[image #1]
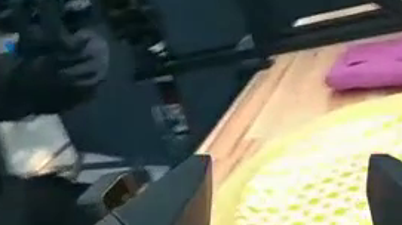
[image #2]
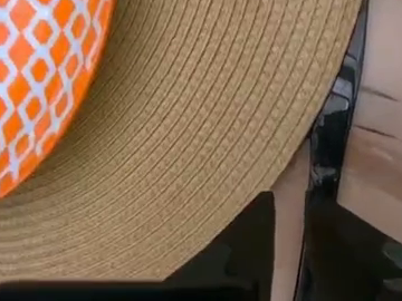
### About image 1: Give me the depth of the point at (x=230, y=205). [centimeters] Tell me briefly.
Estimated at 43.4 cm.

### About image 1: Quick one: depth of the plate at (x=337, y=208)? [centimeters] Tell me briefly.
Around 36.6 cm.

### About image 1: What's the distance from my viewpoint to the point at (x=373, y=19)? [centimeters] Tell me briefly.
Around 70.7 cm.

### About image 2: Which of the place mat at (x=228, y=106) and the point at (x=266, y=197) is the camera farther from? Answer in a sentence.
It's the place mat at (x=228, y=106).

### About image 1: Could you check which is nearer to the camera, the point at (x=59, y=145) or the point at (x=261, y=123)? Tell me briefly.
The point at (x=261, y=123), by the look of it.

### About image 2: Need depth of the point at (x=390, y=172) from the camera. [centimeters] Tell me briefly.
Estimated at 12.3 cm.

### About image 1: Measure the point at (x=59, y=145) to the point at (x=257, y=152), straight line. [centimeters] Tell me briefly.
Roughly 245.9 cm.

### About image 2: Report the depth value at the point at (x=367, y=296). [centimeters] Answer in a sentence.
The point at (x=367, y=296) sits about 5.9 cm away.

